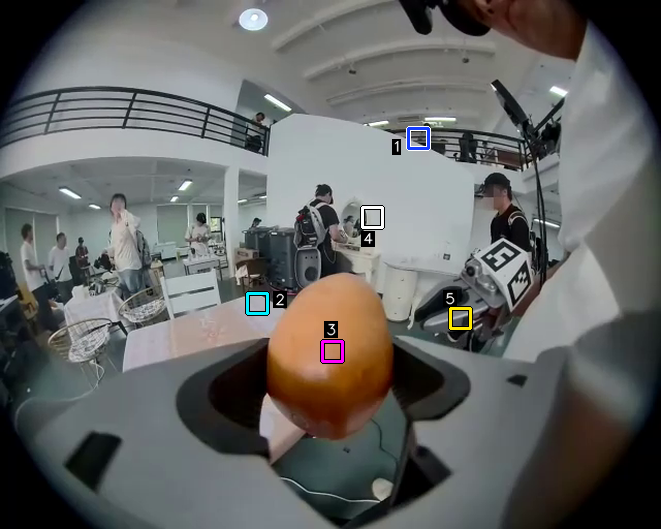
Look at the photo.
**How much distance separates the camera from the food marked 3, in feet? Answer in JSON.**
{"value_ft": 0.2}

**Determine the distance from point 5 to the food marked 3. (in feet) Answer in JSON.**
{"value_ft": 0.7}

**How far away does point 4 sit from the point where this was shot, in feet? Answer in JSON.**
{"value_ft": 7.8}

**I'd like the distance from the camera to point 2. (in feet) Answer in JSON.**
{"value_ft": 2.5}

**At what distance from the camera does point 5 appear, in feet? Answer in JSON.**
{"value_ft": 0.6}

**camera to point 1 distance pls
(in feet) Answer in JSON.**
{"value_ft": 9.9}

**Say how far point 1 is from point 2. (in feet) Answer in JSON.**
{"value_ft": 15.9}

